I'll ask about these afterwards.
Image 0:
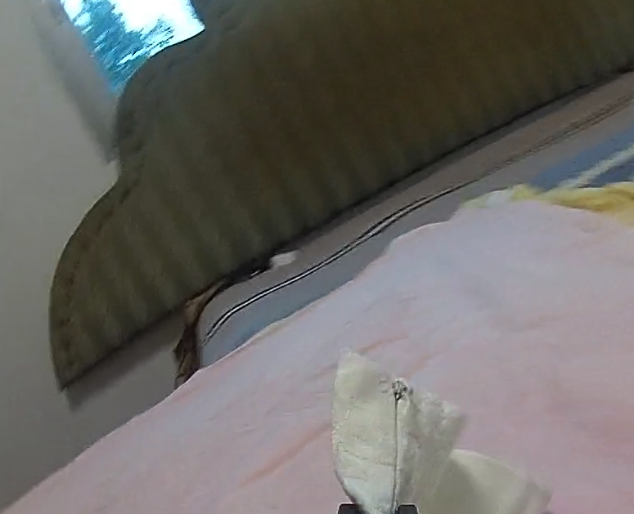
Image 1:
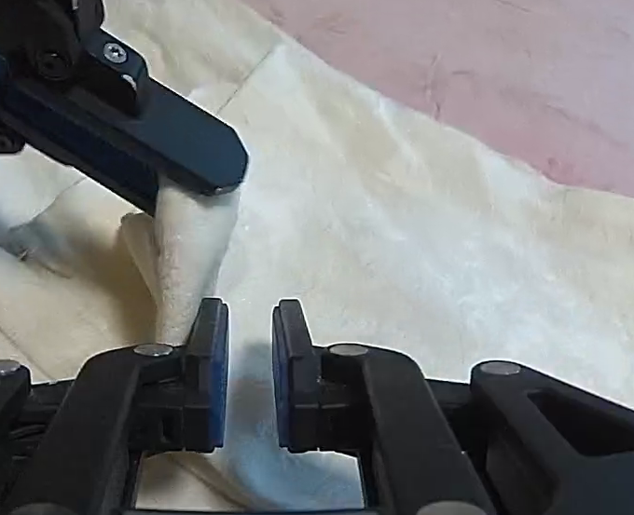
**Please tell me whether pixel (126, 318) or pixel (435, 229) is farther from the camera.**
pixel (435, 229)

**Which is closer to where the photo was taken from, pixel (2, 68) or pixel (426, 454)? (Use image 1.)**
pixel (426, 454)

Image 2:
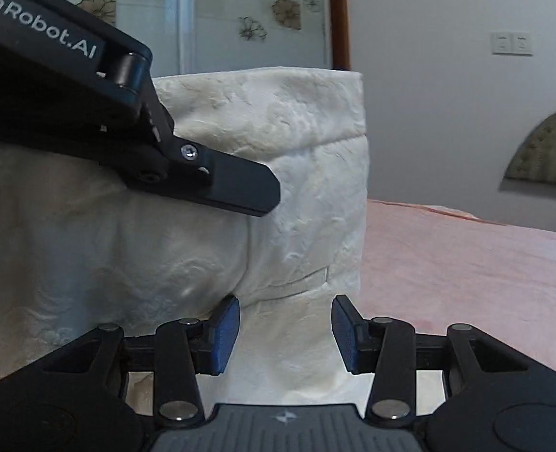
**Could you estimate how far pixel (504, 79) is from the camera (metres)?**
approx. 1.14 meters

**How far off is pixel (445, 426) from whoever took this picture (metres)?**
approx. 0.05 meters

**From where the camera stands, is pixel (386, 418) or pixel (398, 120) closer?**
pixel (386, 418)

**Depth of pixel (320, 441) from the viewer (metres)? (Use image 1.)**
approx. 0.10 meters

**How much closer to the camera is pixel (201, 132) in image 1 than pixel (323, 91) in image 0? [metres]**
1.25 meters

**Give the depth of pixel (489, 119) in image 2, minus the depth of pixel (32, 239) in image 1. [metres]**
1.06 meters

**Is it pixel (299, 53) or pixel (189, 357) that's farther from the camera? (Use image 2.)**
pixel (299, 53)

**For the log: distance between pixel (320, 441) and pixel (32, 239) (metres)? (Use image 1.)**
approx. 0.10 meters

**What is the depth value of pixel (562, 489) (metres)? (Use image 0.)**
approx. 0.24 meters

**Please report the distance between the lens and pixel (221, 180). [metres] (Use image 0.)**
approx. 1.37 meters

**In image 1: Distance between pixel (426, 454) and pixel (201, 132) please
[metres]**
approx. 0.10 meters

